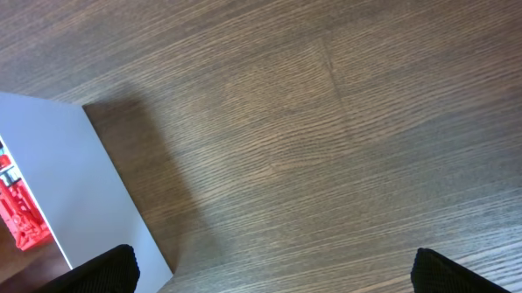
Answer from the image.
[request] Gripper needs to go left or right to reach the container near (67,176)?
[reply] left
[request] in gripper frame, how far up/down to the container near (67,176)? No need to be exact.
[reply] 35 mm down
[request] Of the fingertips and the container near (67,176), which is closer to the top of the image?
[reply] the container near (67,176)
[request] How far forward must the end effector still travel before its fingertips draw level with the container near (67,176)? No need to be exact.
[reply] 122 mm
